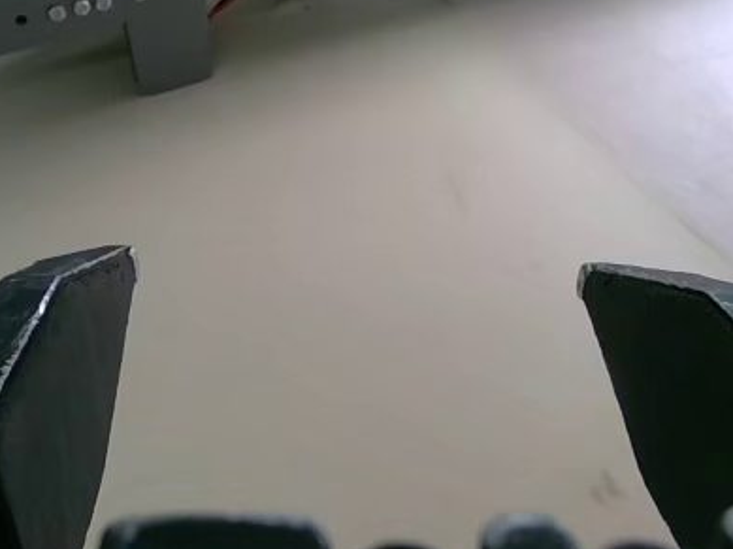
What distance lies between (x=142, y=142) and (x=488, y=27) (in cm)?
20.3

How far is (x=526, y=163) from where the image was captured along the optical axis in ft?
1.095

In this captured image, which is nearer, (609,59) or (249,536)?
(249,536)

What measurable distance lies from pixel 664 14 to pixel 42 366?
0.438 meters

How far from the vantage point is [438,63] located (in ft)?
1.268

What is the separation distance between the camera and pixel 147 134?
0.337 metres

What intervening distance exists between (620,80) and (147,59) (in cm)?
23.5

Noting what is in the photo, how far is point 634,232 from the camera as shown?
0.307m

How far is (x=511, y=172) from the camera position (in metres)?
0.329

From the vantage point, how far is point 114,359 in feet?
0.304

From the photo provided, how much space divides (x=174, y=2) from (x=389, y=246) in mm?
152

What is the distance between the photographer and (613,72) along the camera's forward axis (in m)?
0.385

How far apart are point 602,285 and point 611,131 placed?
271 millimetres

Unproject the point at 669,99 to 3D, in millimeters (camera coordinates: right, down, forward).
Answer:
(148, -86, 371)

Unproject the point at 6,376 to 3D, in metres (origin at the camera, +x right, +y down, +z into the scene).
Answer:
(-0.031, 0.009, 0.062)

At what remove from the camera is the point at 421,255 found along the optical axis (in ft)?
0.955

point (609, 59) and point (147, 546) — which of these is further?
point (609, 59)

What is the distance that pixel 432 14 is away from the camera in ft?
1.376

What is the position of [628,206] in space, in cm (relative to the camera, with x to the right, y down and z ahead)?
(10.8, -2.9, 31.8)
